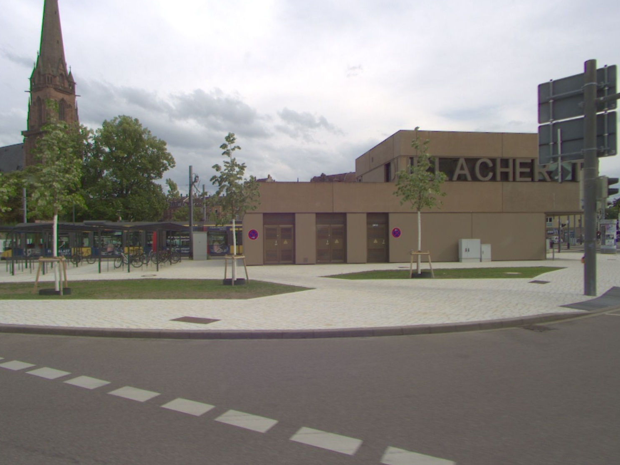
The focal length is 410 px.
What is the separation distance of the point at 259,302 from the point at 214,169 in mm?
7276

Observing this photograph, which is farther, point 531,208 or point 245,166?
point 531,208

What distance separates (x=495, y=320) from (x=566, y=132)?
762cm

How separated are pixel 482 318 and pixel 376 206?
1645 cm

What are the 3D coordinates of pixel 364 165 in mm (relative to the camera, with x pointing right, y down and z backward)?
(4040, -4861, -31113)

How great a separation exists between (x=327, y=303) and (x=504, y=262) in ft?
61.1

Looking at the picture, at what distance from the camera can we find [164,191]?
67.8 metres

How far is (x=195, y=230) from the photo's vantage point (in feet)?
114

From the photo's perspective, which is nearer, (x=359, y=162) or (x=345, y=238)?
(x=345, y=238)

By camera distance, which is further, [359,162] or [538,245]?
[359,162]

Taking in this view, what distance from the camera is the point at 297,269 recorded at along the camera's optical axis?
20713 millimetres

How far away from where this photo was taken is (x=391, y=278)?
57.4ft

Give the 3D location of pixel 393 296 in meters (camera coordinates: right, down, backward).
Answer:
(2.22, 1.66, -11.10)

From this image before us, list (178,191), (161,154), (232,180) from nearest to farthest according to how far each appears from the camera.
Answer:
(232,180) < (161,154) < (178,191)

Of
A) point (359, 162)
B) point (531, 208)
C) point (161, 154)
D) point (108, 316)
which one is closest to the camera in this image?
point (108, 316)

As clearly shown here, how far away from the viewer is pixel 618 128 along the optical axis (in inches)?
458

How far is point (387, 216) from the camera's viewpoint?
24.5 metres

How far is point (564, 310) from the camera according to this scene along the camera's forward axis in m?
9.33

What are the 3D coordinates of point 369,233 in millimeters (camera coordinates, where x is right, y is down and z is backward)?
(3426, 37, -24322)

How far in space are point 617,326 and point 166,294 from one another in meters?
10.9

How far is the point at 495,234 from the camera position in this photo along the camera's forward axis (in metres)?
25.4

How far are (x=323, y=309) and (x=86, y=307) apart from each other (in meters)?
5.43

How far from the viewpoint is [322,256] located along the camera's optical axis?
23.8 meters
